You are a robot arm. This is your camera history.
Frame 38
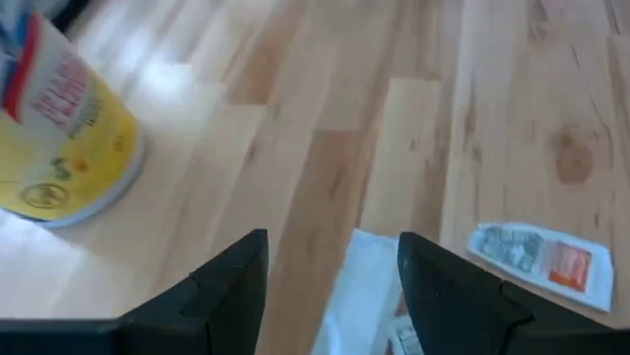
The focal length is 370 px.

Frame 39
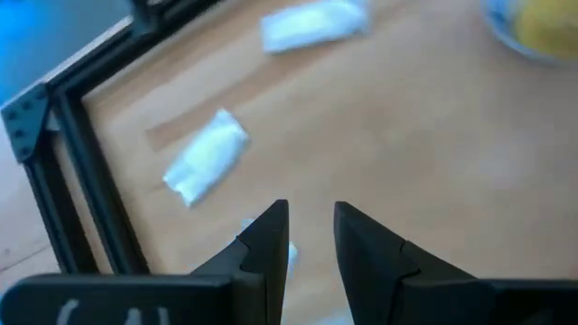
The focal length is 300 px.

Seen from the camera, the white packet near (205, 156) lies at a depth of 27.2cm.
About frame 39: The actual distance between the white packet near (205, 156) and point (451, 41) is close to 22.1cm.
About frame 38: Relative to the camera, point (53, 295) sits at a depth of 22.7cm.
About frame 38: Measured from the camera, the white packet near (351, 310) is 18.6cm away.
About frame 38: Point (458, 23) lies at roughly 28.2cm from the camera.
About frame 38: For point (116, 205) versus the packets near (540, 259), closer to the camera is the packets near (540, 259).
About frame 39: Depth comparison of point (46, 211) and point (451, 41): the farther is point (46, 211).
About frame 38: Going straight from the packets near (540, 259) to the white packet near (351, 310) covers 9.7cm.
